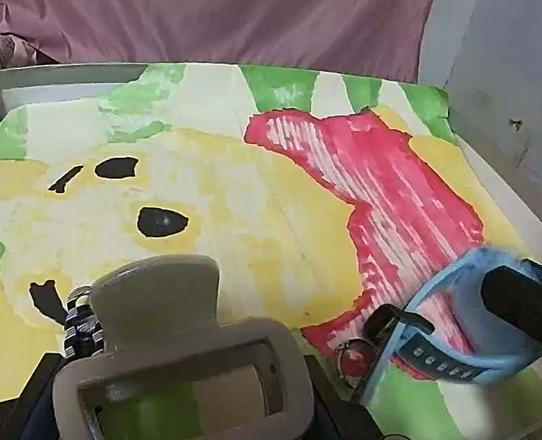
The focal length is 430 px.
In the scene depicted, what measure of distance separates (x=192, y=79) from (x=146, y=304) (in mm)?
194

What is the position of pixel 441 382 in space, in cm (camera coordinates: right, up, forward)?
(7.4, -6.4, 15.9)

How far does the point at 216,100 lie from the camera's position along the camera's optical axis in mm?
259

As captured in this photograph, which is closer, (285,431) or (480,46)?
(285,431)

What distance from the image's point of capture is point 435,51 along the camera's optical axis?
1.317 m

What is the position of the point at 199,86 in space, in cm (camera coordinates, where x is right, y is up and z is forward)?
(-4.2, 8.4, 25.5)

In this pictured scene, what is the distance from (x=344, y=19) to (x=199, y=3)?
0.421 meters

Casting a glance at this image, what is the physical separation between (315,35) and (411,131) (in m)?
0.993

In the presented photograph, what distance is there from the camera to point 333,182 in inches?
9.78

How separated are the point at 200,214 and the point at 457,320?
13.0 cm

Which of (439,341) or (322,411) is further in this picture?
(439,341)

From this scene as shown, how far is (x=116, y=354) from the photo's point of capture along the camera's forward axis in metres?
0.093

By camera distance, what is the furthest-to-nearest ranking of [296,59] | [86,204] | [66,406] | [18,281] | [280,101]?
[296,59] → [280,101] → [86,204] → [18,281] → [66,406]

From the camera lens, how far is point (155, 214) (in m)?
0.188

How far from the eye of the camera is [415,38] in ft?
4.081

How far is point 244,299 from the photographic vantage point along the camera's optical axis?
16.5 centimetres

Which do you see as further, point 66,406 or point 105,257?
point 105,257

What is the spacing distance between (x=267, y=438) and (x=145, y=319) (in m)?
0.040

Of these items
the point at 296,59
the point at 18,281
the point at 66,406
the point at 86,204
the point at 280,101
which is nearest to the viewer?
the point at 66,406

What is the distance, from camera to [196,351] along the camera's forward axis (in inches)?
3.79

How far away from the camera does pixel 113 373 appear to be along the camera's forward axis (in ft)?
0.296

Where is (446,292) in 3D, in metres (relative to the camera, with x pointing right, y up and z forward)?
(0.083, -0.031, 0.184)

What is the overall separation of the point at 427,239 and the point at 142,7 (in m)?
1.075
